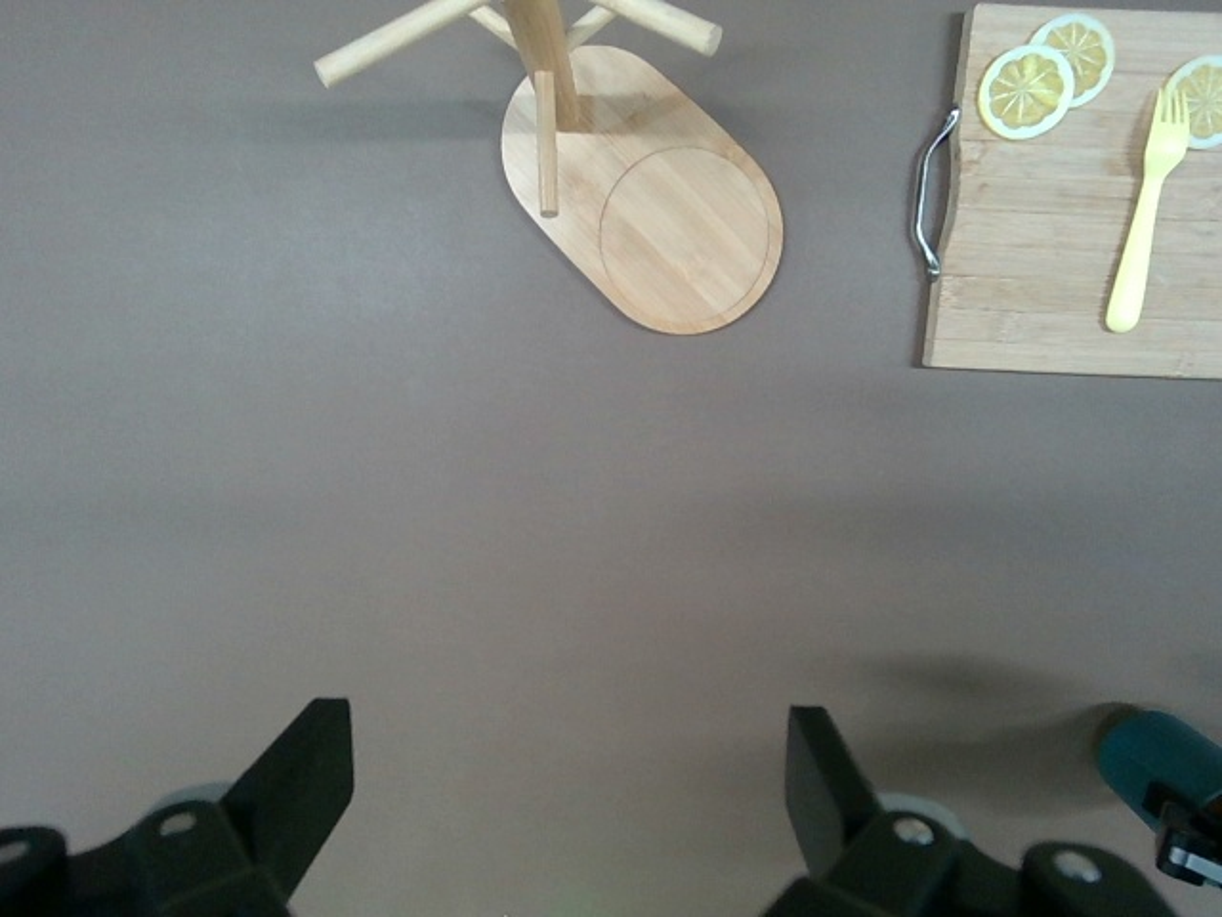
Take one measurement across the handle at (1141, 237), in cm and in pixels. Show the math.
Real size ≈ 10.2 cm
Edges: (1118, 331), (1156, 180)
Apparent size = √((1156 − 1118)² + (331 − 180)²) = 156 px
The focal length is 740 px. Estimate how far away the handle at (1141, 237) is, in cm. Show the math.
Depth = focal length × real size / apparent size = 740 × 10.2 / 156 = 48.4 cm
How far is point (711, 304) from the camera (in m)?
0.532
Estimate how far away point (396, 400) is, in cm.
55.4
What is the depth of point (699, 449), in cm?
56.0
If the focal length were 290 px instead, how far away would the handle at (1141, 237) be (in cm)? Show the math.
Depth = focal length × real size / apparent size = 290 × 10.2 / 156 = 19.0 cm
